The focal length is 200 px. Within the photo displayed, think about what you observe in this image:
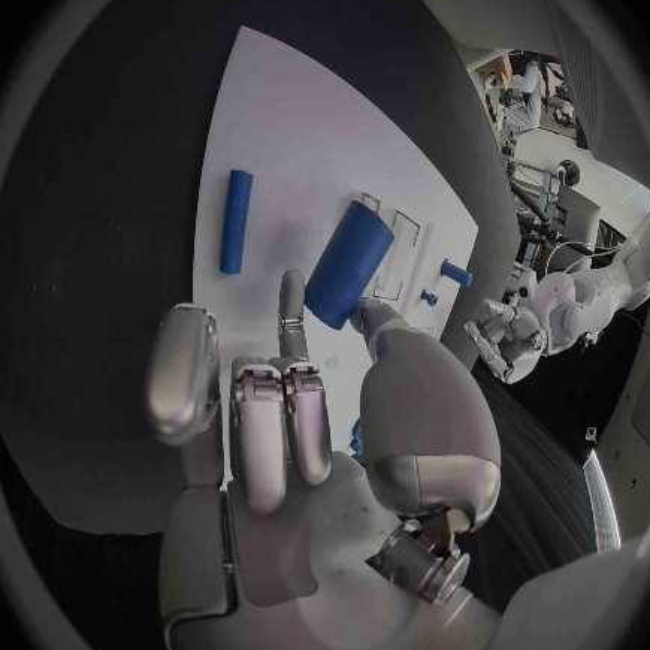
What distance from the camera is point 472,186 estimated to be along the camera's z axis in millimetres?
235

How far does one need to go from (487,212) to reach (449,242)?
0.565ft

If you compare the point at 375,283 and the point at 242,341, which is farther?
the point at 375,283

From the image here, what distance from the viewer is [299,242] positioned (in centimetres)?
14.6

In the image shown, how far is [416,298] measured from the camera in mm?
238

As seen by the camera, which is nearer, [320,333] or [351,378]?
[320,333]

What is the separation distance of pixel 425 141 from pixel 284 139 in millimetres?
153

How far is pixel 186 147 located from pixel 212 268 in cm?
6.6

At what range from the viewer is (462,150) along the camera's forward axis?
7.73 inches

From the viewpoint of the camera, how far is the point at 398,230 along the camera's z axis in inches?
6.50

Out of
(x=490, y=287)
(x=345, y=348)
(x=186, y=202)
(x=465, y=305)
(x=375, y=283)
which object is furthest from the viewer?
(x=490, y=287)

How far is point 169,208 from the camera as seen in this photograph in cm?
9.6

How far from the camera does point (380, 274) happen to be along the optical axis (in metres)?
0.181

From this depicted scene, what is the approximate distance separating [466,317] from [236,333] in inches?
18.62

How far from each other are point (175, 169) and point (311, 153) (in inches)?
3.56

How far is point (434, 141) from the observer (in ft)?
0.556

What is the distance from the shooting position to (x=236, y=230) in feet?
0.354

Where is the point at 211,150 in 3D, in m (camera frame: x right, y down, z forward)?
(-0.068, -0.084, 0.093)

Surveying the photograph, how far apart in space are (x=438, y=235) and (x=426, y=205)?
1.61 inches

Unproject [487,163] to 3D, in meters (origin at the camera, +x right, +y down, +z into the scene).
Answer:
(0.278, -0.229, 0.236)

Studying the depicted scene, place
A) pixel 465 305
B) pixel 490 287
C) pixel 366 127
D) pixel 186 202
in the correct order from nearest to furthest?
pixel 186 202
pixel 366 127
pixel 465 305
pixel 490 287

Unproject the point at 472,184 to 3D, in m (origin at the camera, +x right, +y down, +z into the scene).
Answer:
(0.228, -0.180, 0.234)

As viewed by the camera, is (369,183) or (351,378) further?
(351,378)
